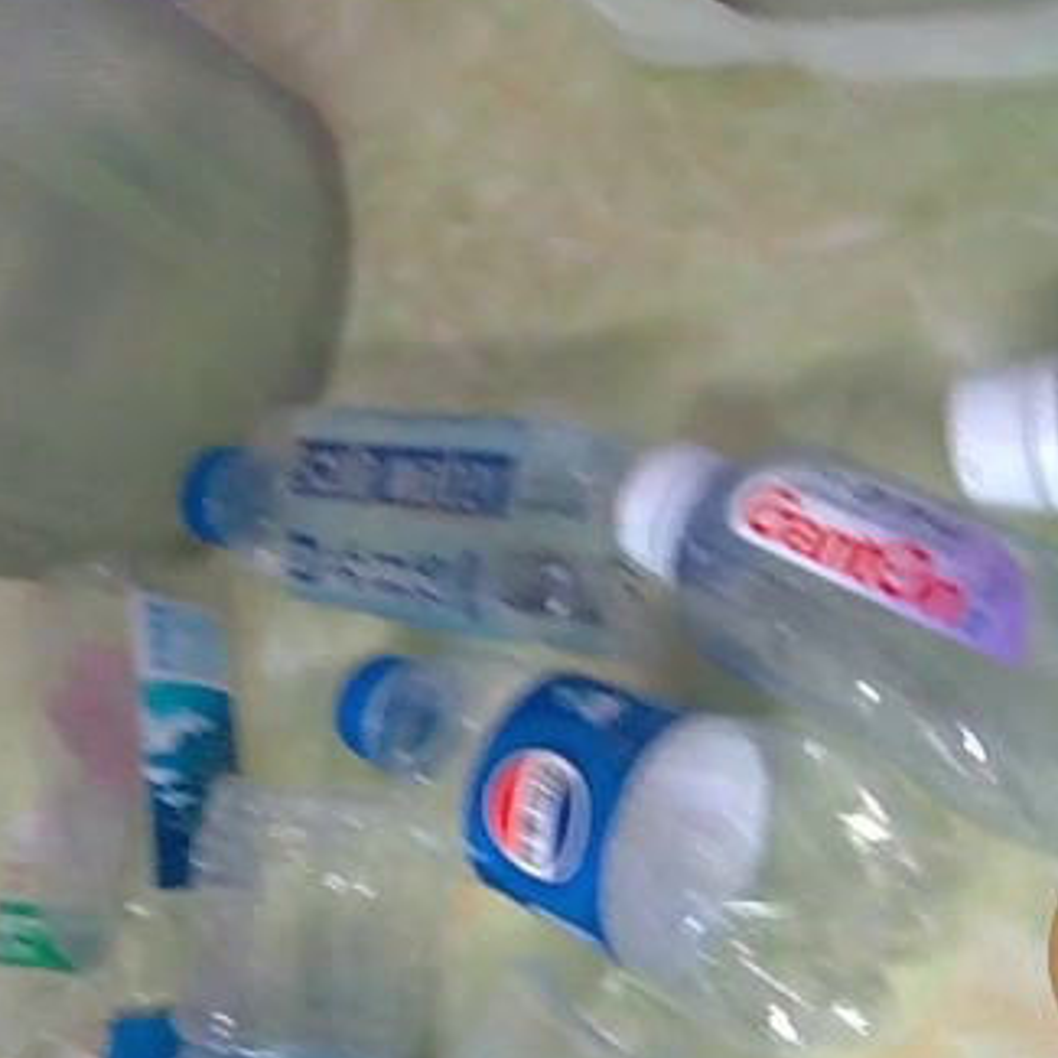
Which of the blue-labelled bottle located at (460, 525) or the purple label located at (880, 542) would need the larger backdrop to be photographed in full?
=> the blue-labelled bottle
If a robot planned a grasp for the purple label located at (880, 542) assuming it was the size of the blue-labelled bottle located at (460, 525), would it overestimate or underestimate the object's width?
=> overestimate
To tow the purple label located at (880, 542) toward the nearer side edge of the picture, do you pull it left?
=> no
